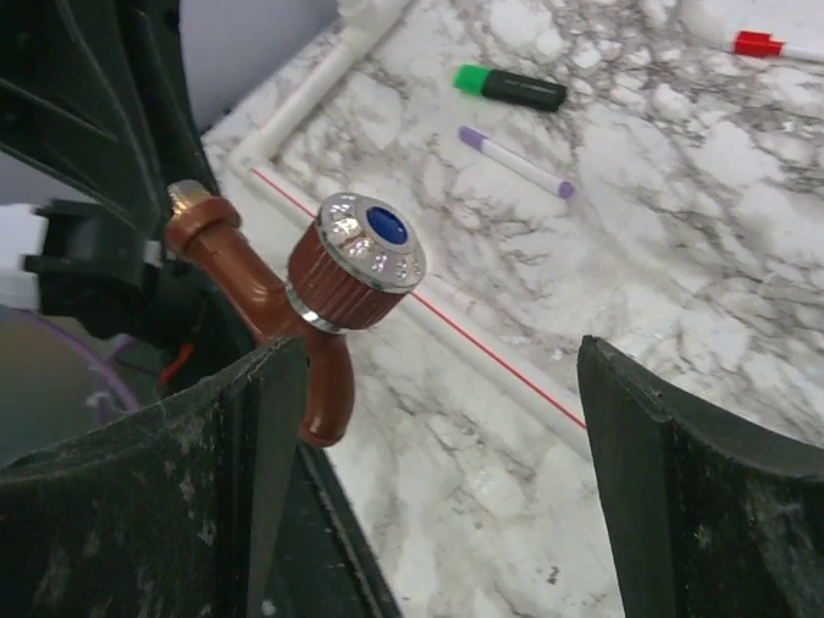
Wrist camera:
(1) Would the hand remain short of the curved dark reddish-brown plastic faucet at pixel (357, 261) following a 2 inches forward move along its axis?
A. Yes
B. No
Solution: B
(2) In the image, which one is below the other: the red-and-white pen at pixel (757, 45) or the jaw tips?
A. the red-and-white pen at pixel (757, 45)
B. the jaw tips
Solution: B
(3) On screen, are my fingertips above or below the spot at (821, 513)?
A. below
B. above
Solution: B
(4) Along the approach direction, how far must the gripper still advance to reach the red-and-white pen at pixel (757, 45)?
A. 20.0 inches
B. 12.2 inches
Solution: B
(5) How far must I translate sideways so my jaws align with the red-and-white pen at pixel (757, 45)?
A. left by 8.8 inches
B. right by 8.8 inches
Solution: B
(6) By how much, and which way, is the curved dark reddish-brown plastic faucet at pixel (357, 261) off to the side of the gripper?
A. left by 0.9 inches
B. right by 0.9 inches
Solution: A
